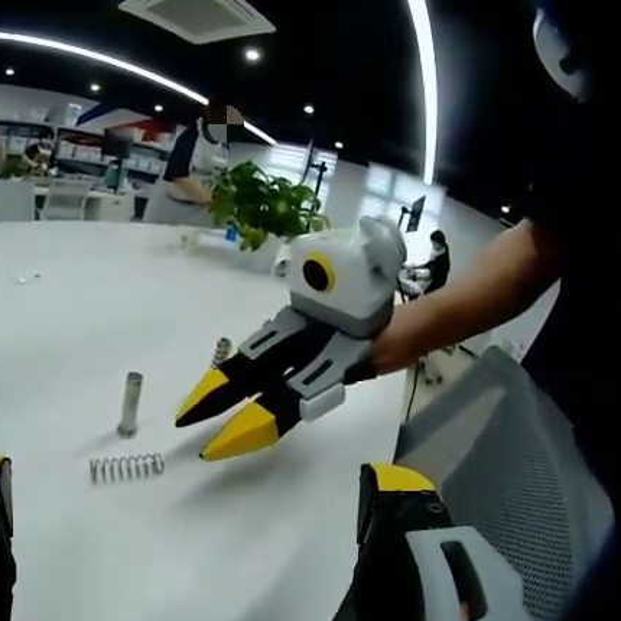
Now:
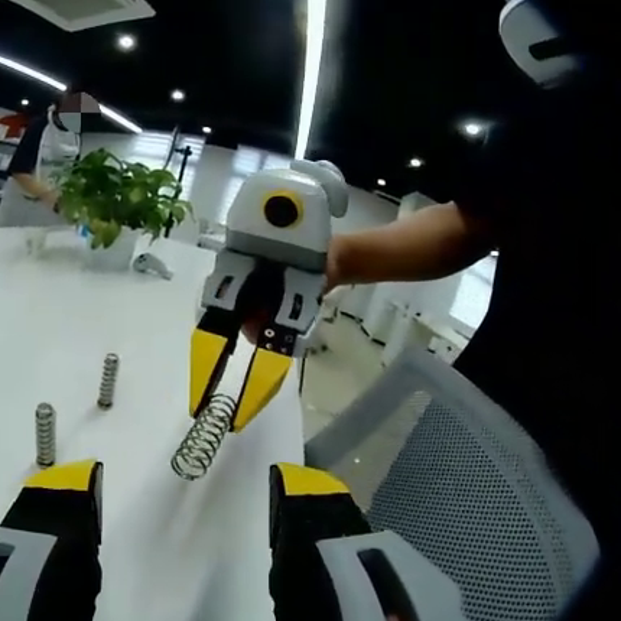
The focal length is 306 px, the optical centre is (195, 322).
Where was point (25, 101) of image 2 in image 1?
[158, 108]
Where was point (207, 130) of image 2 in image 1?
[339, 146]
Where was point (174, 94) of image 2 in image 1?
[304, 109]
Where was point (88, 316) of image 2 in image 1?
[240, 303]
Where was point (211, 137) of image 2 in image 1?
[343, 153]
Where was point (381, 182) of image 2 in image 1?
[505, 210]
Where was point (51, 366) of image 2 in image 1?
[212, 331]
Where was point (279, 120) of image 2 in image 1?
[407, 139]
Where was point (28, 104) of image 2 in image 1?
[161, 110]
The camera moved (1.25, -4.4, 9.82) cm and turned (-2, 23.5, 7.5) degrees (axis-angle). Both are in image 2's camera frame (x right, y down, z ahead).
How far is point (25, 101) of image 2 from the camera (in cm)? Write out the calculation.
Same point in image 1: (158, 108)
Lens distortion: too large to triangulate
Estimated depth: about 354.5 cm
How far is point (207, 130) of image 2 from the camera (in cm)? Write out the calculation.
Same point in image 1: (339, 146)
Lens distortion: too large to triangulate
Estimated depth: about 438.1 cm
